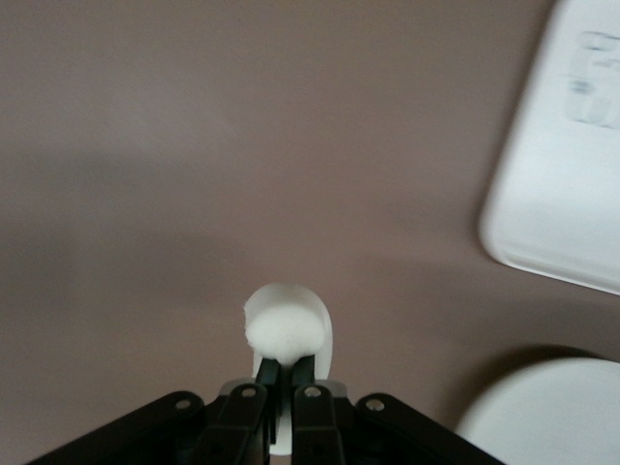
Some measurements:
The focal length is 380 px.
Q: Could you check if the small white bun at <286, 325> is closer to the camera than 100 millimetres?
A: No
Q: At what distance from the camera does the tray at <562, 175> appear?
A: 286 millimetres
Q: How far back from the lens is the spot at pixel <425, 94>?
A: 286 millimetres
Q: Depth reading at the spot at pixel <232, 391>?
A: 119 millimetres
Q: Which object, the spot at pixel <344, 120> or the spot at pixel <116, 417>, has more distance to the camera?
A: The spot at pixel <116, 417>
